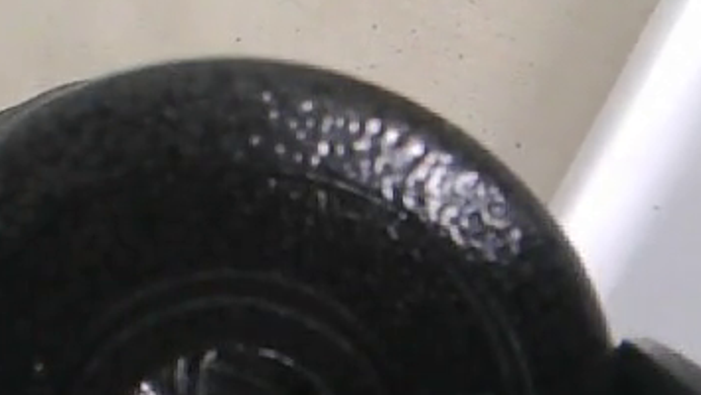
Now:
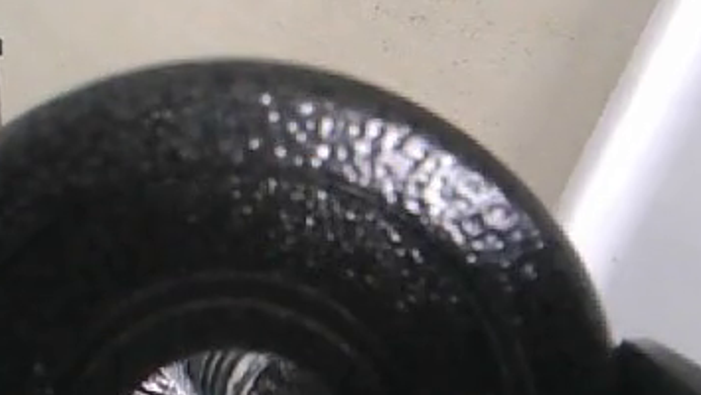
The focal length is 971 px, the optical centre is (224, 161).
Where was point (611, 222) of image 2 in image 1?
[648, 168]
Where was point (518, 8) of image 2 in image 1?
out of view
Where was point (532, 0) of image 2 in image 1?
out of view
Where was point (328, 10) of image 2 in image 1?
out of view
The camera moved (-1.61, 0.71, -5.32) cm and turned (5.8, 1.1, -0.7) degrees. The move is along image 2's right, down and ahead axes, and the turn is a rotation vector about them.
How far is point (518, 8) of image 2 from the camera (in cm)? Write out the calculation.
In image 1: out of view, so can't triangulate
Depth by eye ~ 32.2 cm
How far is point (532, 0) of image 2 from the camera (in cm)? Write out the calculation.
In image 1: out of view, so can't triangulate
Depth by eye ~ 31.8 cm
